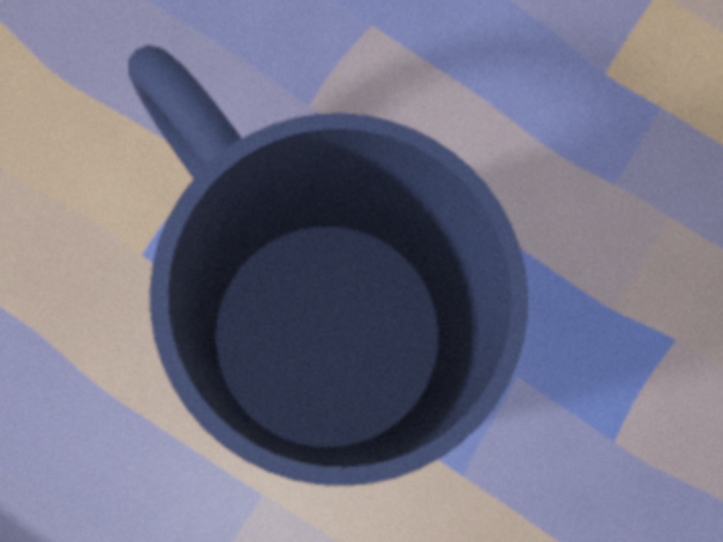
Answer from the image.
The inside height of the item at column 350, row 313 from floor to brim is 7 cm.
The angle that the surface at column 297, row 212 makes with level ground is 88 degrees.
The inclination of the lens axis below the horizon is 77 degrees.
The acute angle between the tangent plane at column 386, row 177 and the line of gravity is 1 degree.
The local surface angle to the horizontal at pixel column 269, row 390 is 0 degrees.
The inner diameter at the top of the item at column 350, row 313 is 7 cm.
